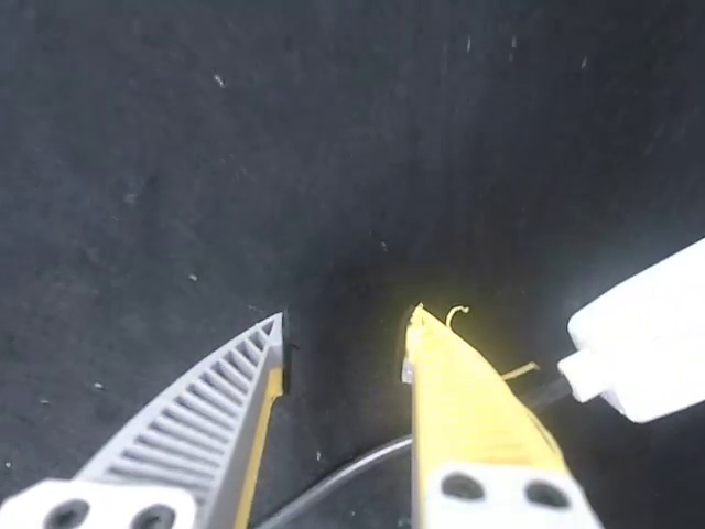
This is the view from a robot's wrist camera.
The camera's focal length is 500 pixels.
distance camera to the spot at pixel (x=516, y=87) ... 13.1 centimetres
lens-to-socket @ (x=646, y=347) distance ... 11.9 centimetres
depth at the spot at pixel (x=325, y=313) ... 13.8 centimetres
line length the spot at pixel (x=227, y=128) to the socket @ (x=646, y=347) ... 11.7 centimetres
